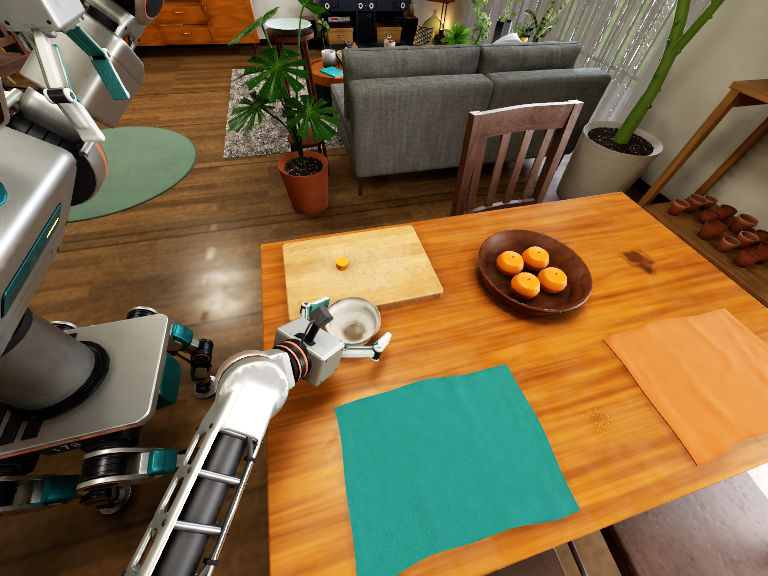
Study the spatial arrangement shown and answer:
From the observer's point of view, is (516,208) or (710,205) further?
(710,205)

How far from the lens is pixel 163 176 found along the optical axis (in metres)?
2.210

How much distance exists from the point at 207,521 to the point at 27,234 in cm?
45.9

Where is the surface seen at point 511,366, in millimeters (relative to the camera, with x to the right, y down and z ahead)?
(265, 163, 634)

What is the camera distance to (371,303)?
645 millimetres

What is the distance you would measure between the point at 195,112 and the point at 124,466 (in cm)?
321.8

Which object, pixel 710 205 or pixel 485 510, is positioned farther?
pixel 710 205

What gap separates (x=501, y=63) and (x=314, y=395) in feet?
7.326

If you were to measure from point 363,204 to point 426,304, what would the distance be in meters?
1.531

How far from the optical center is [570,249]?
78.7 centimetres

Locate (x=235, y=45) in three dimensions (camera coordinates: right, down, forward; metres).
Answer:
(-2.022, -3.302, 4.160)

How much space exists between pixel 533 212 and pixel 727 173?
1.884 metres

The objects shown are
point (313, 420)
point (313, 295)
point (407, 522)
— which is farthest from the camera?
point (313, 295)

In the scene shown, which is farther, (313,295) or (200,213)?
(200,213)

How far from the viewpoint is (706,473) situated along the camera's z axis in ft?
1.722

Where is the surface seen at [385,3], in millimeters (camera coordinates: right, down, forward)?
(19, -3626, 3894)

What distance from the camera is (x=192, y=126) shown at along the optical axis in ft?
8.882

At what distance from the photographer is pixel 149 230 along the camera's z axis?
1.864 metres

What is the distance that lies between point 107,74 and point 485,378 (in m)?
0.859

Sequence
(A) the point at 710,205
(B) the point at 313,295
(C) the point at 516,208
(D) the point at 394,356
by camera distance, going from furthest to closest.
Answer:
1. (A) the point at 710,205
2. (C) the point at 516,208
3. (B) the point at 313,295
4. (D) the point at 394,356

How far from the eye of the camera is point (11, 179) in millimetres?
438

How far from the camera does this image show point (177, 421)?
3.940 feet

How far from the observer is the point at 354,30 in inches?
162.89
